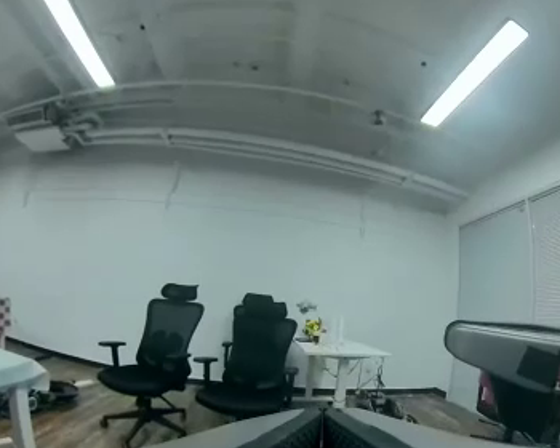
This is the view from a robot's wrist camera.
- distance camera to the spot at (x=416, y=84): 2.53 meters
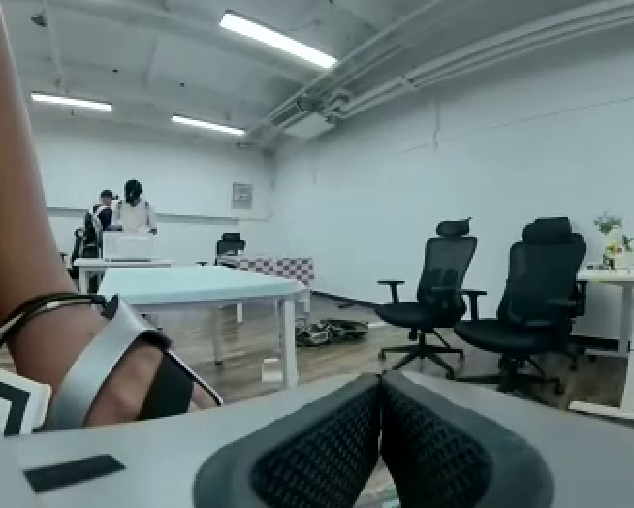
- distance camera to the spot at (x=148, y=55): 3.42 meters
